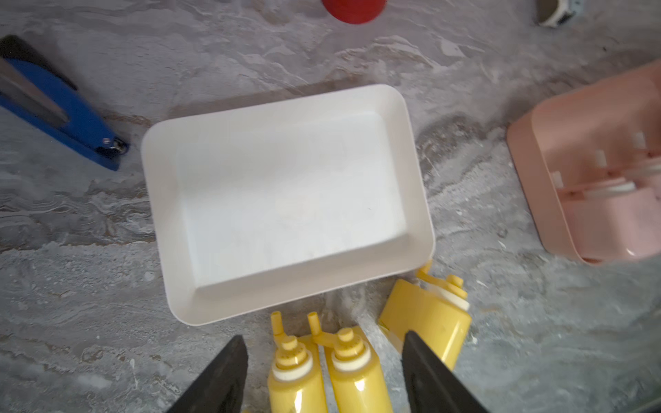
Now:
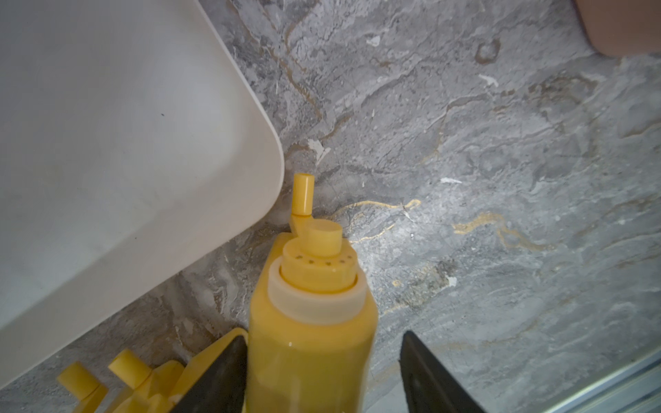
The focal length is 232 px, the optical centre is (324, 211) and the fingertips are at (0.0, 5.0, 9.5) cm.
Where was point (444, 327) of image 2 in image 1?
[466, 370]
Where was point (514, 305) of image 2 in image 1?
[505, 369]
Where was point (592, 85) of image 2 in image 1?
[543, 262]
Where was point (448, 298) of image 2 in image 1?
[470, 350]
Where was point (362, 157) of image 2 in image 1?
[444, 257]
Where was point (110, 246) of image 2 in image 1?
[316, 256]
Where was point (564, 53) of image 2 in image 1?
[532, 245]
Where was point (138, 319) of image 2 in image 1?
[305, 302]
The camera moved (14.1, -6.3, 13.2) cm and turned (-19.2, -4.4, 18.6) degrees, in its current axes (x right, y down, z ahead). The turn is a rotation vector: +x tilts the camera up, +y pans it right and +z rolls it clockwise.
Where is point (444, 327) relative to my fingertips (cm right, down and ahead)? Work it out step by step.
Same point in image 1: (466, 370)
Lens distortion: small
Corrected for the turn = (466, 370) rotated by (19.2, 4.4, -18.6) degrees = (501, 231)
Parallax in y = 231 - 327 = -96 px
Pixels from centre = 231 - 211 = 20 px
Depth = (focal length * move down - pixels from centre * move ahead) / parallax = (232 * (-6.3) - 20 * 13.2) / (-96) = (-1461.6 - 264) / (-96) = -1725.6 / (-96) = 18.0 cm
Right of the camera ~ 9.4 cm
Down from the camera ~ 8.4 cm
From the fingertips = (right, down, depth) - fingertips = (9.4, 8.4, 18.0) - (0.0, 5.0, 9.5) = (9.4, 3.4, 8.5) cm
Between the fingers? no
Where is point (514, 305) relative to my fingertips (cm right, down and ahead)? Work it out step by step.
Same point in image 1: (505, 369)
Lens distortion: small, but non-square pixels can throw off triangulation
Depth by eye ~ 16.8 cm
Right of the camera ~ 13.8 cm
Down from the camera ~ 6.4 cm
From the fingertips = (right, down, depth) - fingertips = (13.8, 6.4, 16.8) - (0.0, 5.0, 9.5) = (13.8, 1.4, 7.3) cm
Between the fingers? no
